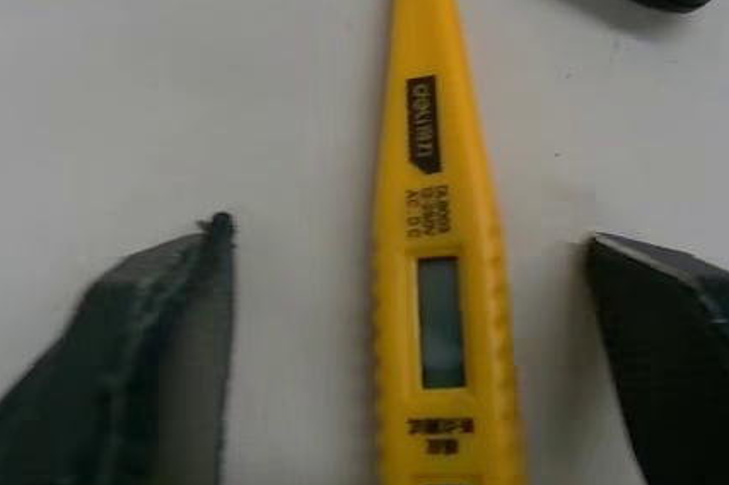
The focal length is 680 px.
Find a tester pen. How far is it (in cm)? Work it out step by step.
Pixel: (441, 332)
Edges: (374, 247), (502, 243)
Size in the image = √((502 - 374)² + (247 - 243)²) = 128 px
Actual size ≈ 1.8 cm
Distance = focal length × actual size / size in the image = 680 × 1.8 / 128 = 9.6 cm
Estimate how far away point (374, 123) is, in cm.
10.6
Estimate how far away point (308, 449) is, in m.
0.094
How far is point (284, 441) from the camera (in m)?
0.094
